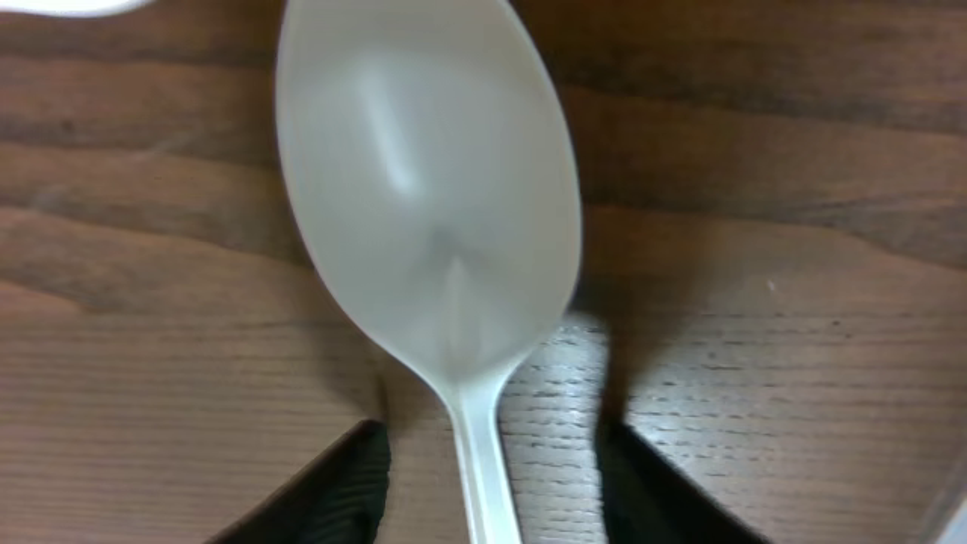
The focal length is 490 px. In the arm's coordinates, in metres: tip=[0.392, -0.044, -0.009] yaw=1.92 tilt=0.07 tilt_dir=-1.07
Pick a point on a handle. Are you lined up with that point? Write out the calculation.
Handle: at (488, 497)
Going straight down, the gripper lands at: (482, 445)
Gap right in the image ≈ 0.001 m
Gap up in the image ≈ -0.016 m
Image right, in the arm's axes = (cos(yaw), sin(yaw)) = (cos(1.92), sin(1.92)) = (-0.342, 0.940)
Image up, in the arm's axes = (-sin(yaw), cos(yaw)) = (-0.940, -0.342)
Move = gap right × image right + gap up × image up = 0.001 × (-0.342, 0.940) + (-0.016) × (-0.940, -0.342) = (0.015, 0.006) m
Target = tip + move = (0.392, -0.044) + (0.015, 0.006) = (0.407, -0.038) m
Distance to move = √(0.015² + 0.006²) = 0.016 m
Lined up (within 0.02 m)? 0.016 < 0.02, so yes
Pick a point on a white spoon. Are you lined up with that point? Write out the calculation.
White spoon: at (425, 144)
Going straight down, the gripper lands at: (482, 445)
Gap right in the image ≈ -0.008 m
Gap up in the image ≈ 0.058 m
Image right, in the arm's axes = (cos(yaw), sin(yaw)) = (cos(1.92), sin(1.92)) = (-0.342, 0.940)
Image up, in the arm's axes = (-sin(yaw), cos(yaw)) = (-0.940, -0.342)
Move = gap right × image right + gap up × image up = -0.008 × (-0.342, 0.940) + 0.058 × (-0.940, -0.342) = (-0.052, -0.027) m
Target = tip + move = (0.392, -0.044) + (-0.052, -0.027) = (0.340, -0.071) m
Distance to move = √((-0.052)² + (-0.027)²) = 0.059 m
Lined up (within 0.02 m)? 0.059 ≥ 0.02, so no
